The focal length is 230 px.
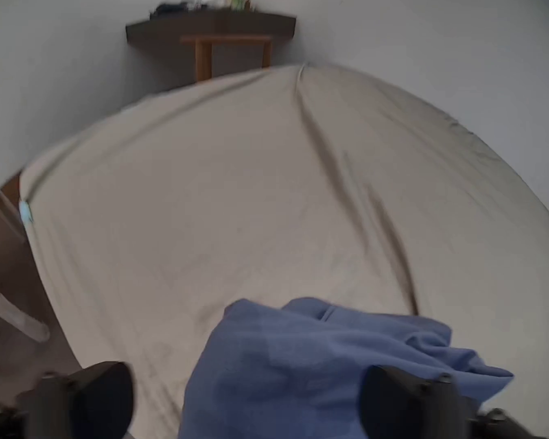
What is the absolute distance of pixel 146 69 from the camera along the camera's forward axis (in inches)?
51.80

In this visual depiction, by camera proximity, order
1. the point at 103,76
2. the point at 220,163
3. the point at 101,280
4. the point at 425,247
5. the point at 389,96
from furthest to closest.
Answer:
the point at 103,76, the point at 389,96, the point at 220,163, the point at 425,247, the point at 101,280

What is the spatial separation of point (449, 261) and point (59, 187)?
1.958 feet

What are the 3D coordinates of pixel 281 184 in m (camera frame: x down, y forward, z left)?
(-0.045, 0.298, -0.009)

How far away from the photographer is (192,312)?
0.181 metres

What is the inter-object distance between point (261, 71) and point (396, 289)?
807 mm

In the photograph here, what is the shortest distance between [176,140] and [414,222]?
0.388 m

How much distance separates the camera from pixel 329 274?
218 mm

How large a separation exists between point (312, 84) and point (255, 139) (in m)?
0.469

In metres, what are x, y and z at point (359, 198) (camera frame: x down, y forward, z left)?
(-0.030, 0.297, -0.113)

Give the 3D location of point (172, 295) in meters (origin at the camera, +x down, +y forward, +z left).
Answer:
(0.068, 0.188, 0.092)

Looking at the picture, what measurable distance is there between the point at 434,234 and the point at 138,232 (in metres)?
0.387

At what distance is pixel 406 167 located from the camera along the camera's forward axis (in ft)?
1.306

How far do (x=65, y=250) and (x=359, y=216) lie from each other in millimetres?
361

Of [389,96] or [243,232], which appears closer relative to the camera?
[243,232]

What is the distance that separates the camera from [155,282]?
0.194 m

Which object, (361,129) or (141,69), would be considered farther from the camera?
(141,69)

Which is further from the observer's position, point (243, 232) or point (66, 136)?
point (66, 136)

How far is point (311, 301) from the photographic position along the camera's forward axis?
19.5cm

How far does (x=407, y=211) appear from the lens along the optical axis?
0.308 metres

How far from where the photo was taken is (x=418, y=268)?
0.786 ft

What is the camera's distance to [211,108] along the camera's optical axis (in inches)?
17.77

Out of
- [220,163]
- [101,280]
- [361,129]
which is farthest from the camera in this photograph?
[361,129]
